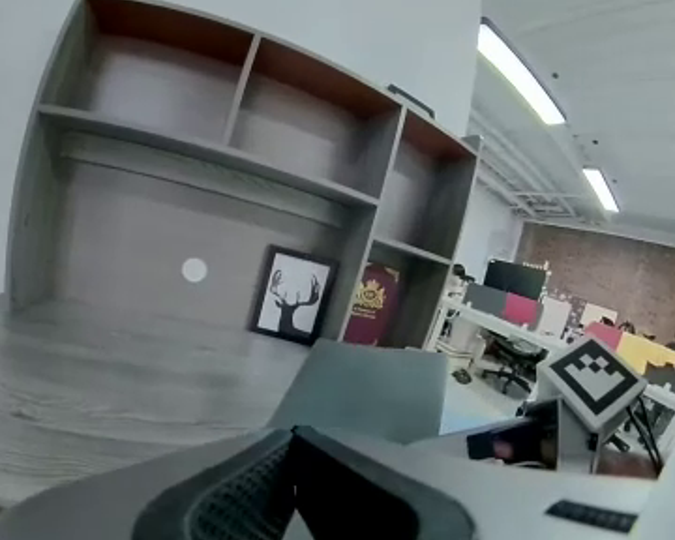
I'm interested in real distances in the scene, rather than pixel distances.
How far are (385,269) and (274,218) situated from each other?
293 mm

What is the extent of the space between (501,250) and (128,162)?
18.536ft

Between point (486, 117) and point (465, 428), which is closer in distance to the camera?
point (465, 428)

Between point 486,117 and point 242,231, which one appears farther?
point 486,117

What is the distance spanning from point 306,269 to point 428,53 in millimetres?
703

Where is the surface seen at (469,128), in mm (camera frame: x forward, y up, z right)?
(3062, 1632, 1566)

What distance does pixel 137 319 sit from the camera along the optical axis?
17.98 inches

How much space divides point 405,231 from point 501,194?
4555 millimetres

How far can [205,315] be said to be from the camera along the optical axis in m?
0.559

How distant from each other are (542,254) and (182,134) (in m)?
5.583

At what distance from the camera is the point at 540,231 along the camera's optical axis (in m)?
4.570

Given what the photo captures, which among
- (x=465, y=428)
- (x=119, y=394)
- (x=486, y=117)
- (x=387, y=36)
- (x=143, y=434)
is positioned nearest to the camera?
(x=143, y=434)

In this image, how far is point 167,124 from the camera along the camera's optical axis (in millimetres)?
454

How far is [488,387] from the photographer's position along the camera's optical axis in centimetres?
282.9

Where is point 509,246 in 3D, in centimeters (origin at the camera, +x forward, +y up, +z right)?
(503.2, 45.1, 320.0)

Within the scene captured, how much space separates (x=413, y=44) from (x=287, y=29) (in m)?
0.361

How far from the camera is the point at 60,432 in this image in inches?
6.39

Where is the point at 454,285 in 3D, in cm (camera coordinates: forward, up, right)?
(322.6, -17.5, 135.3)

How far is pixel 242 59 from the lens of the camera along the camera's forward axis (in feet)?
1.510

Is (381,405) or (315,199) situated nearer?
(381,405)

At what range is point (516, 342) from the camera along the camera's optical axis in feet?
9.800

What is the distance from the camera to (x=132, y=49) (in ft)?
1.257

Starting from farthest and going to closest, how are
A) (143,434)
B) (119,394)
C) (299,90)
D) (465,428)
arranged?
(299,90) → (465,428) → (119,394) → (143,434)
